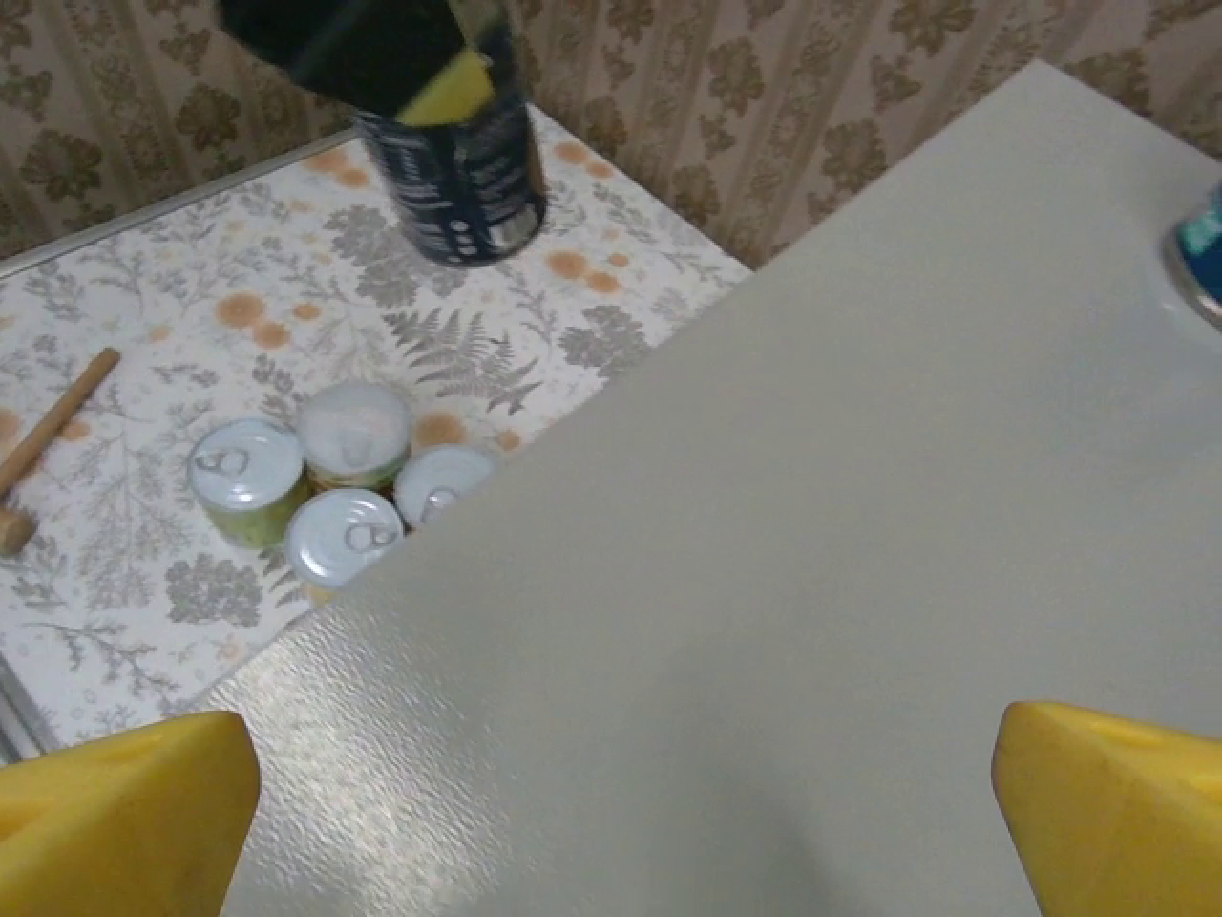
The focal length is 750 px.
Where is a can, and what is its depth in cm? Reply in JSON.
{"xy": [249, 467], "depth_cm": 50.8}
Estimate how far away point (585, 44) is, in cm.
80.8
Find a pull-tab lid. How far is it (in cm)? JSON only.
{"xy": [346, 526], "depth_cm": 49.7}
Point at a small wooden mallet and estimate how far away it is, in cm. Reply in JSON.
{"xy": [14, 524], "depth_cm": 50.0}
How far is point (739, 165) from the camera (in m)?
0.755
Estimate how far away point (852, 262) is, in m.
0.284
